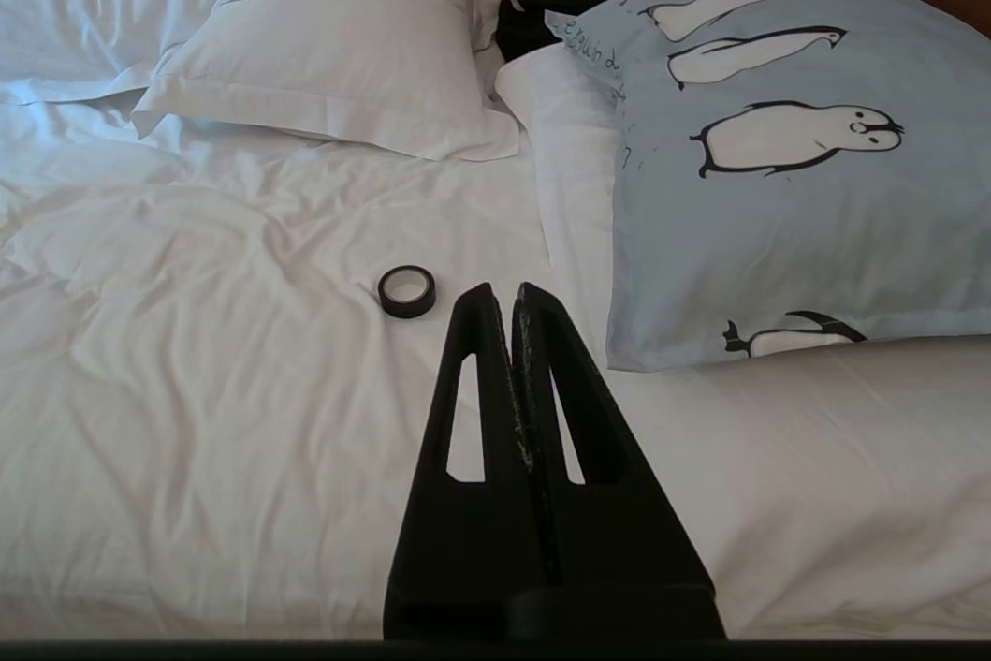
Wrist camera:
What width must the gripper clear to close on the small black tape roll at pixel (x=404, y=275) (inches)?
2.1
